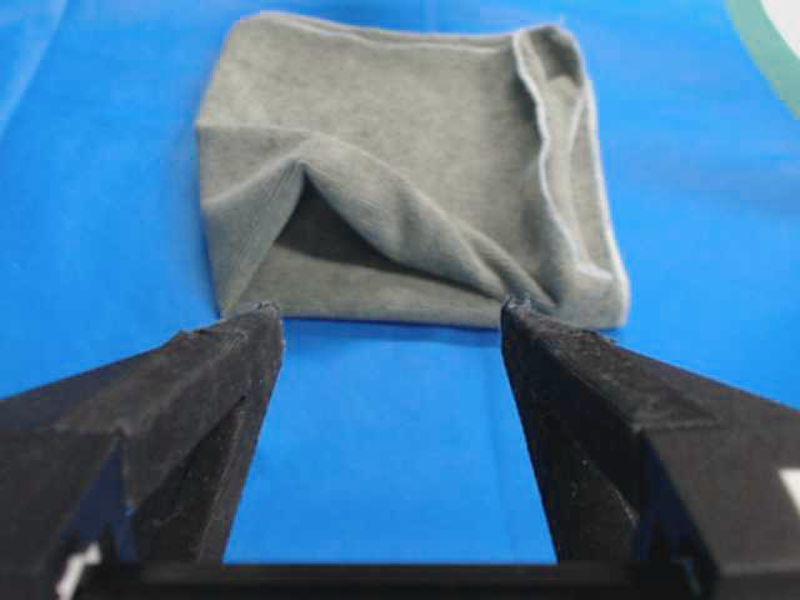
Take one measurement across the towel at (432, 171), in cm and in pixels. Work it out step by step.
True span ≈ 23.0 cm
Edge pixels: (198, 162), (603, 179)
Span in pixels = √((603 − 198)² + (179 − 162)²) = 405 px
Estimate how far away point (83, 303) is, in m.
0.389
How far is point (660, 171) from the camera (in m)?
0.503
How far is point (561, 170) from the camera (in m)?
0.445
